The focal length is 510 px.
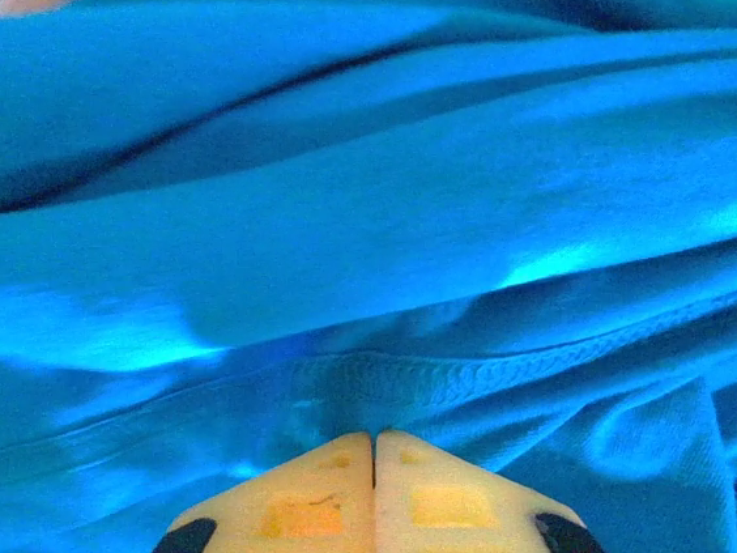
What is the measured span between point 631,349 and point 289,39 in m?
0.101

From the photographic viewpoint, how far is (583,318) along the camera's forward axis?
0.340 feet

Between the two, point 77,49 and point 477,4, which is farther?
point 477,4

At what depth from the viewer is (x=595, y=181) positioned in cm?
9.0

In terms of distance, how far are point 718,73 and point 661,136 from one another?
22mm

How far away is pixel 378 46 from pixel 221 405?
8.9 cm

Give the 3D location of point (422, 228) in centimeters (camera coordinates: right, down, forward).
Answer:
(1.0, -0.8, 9.0)

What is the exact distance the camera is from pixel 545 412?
0.113 m

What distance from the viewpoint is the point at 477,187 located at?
9.0 centimetres

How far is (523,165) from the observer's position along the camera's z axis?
91mm

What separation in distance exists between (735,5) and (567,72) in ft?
0.203

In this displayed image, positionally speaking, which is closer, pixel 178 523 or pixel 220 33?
pixel 178 523

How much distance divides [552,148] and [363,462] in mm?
63

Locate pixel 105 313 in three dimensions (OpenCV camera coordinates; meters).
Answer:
(-0.046, 0.006, 0.088)

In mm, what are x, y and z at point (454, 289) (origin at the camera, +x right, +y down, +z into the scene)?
(16, 2, 93)

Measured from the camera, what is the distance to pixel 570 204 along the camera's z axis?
0.090 meters

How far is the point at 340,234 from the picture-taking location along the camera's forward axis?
0.295 feet

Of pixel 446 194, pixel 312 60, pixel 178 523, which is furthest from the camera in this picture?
pixel 312 60

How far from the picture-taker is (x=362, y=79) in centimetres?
10.9

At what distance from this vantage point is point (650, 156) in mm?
91

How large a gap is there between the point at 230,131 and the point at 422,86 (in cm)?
4.2

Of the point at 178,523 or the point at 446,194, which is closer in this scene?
the point at 178,523

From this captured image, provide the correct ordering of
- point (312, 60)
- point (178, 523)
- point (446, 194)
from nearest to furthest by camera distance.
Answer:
point (178, 523) < point (446, 194) < point (312, 60)
